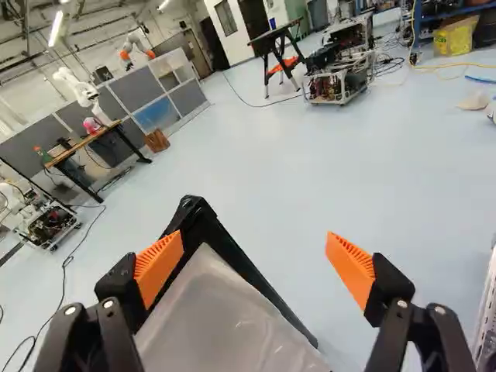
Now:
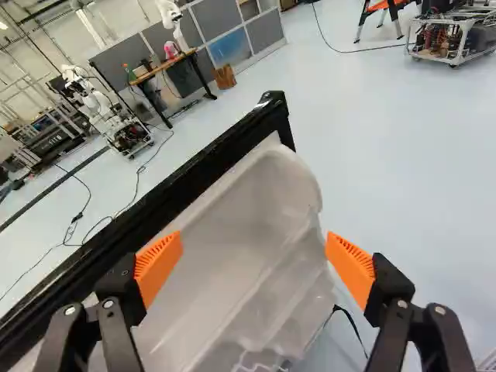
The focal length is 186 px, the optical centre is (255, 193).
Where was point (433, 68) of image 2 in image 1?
[328, 109]
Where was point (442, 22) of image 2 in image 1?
[324, 75]
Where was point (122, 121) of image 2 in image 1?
[38, 209]
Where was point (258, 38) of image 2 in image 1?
[182, 104]
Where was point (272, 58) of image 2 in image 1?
[200, 118]
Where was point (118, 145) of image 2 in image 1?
[34, 238]
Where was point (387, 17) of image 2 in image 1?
[284, 76]
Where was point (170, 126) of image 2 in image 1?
[101, 200]
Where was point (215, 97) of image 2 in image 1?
[150, 160]
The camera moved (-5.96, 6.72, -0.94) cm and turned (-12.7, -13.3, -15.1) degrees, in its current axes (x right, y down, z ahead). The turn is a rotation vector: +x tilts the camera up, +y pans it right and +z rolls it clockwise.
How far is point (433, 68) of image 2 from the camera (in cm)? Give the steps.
Match in image 1: (328, 109)
Lens distortion: too large to triangulate
Depth ≈ 155.0 cm
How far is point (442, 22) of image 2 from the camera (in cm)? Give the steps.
Match in image 1: (324, 75)
Lens distortion: too large to triangulate
Depth ≈ 133.0 cm
